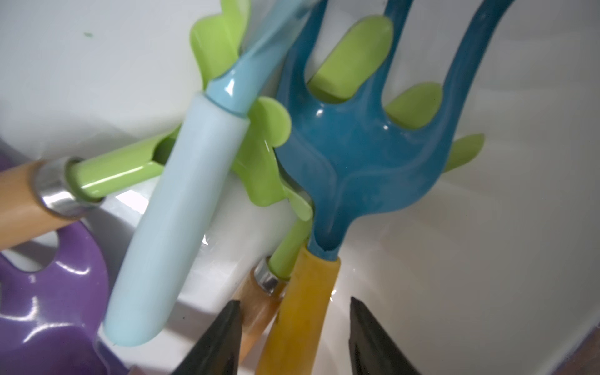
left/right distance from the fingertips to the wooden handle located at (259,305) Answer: Around 1.7 centimeters left.
